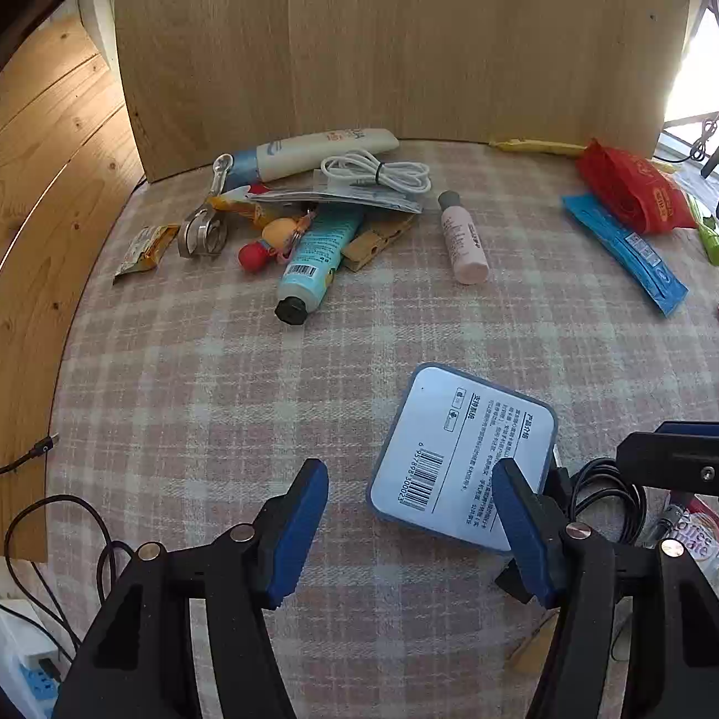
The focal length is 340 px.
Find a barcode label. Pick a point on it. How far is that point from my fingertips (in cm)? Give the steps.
Where the fingertips would meet: pixel (410, 463), depth: about 13.1 cm
Barcode label: pixel (422, 478), depth: about 12.7 cm
Forward = object depth - fingertip depth = 12.7 - 13.1 = -0.4 cm
Right of the fingertips: about 0.5 cm
Down from the fingertips: about 0.5 cm
Total distance = sqrt(forward^2 + right^2 + down^2) = sqrt((-0.4)^2 + 0.5^2 + 0.5^2) = 0.8 cm
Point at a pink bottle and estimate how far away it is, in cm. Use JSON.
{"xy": [463, 241], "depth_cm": 18.1}
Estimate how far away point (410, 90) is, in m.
0.21
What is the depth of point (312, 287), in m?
0.16
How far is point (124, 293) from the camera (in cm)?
18.0
